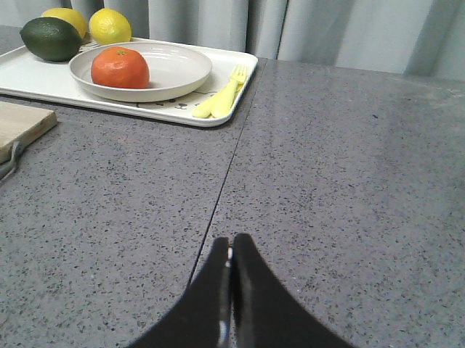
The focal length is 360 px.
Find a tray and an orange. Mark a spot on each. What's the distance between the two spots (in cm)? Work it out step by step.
Tray: at (27, 76), depth ≈ 52.4 cm
Orange: at (120, 67), depth ≈ 44.4 cm
Gap across the image ≈ 15.8 cm
Depth gap = 52.4 - 44.4 = 8.0 cm
Distance = √(gap across the image² + depth gap²) = √(15.8² + 8.0²) = 17.7 cm
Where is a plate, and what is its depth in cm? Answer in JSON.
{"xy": [179, 69], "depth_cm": 58.3}
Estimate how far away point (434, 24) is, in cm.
60.7
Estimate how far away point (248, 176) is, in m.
0.362
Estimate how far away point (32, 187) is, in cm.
32.7
